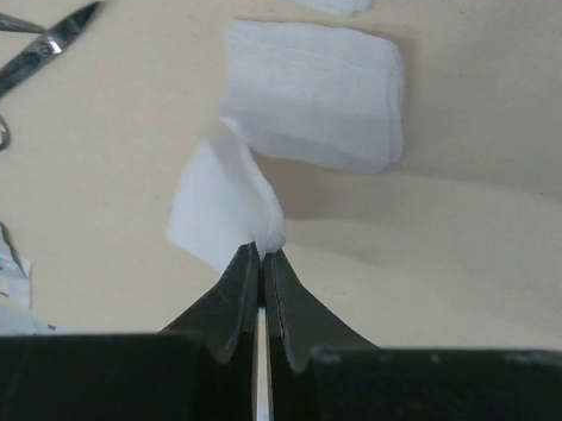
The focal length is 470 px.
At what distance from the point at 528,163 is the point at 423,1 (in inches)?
2.49

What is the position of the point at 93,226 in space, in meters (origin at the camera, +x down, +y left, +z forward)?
(0.009, 0.106, 0.261)

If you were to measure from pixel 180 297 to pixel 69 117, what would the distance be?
115 mm

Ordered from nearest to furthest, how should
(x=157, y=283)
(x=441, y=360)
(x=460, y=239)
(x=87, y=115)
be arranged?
(x=441, y=360) → (x=460, y=239) → (x=87, y=115) → (x=157, y=283)

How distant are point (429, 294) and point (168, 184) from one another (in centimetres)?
12.8

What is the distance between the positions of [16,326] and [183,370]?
415 millimetres

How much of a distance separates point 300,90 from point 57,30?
109 millimetres

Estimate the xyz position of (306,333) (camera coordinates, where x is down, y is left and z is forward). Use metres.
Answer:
(0.021, -0.004, 0.081)

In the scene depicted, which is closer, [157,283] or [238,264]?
[238,264]

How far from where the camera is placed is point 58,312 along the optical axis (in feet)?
1.09

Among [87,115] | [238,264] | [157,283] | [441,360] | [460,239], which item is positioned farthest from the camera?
[157,283]

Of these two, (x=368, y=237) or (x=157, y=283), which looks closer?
(x=368, y=237)

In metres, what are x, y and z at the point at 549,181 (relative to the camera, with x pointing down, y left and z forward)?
(-0.010, -0.089, 0.157)

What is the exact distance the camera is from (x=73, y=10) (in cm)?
18.6

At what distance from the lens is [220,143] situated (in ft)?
0.62

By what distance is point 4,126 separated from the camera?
240 millimetres

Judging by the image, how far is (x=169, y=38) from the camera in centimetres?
17.8

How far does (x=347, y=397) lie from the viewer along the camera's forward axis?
0.03m

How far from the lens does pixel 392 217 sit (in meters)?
0.19

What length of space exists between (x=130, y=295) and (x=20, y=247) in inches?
3.36

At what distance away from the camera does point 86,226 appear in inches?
10.39

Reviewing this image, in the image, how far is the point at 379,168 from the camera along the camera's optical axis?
17.6 cm

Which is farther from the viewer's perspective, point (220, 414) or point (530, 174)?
point (530, 174)
